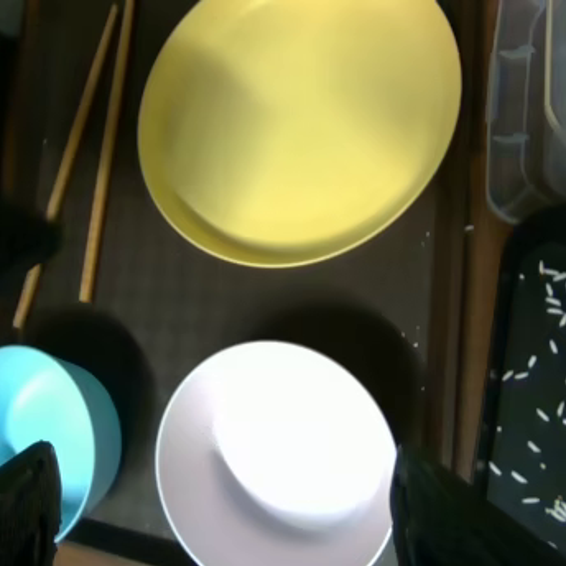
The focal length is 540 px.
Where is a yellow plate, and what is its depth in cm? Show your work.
Position in the image: (301, 96)
Opposite edges: (139, 133), (451, 133)
Apparent size = 451 - 139 = 312 px
Real size ≈ 18.2 cm
Depth = focal length × real size / apparent size = 540 × 18.2 / 312 = 31.5 cm
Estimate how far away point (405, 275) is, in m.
0.281
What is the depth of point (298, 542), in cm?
27.8
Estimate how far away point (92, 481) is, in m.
0.290
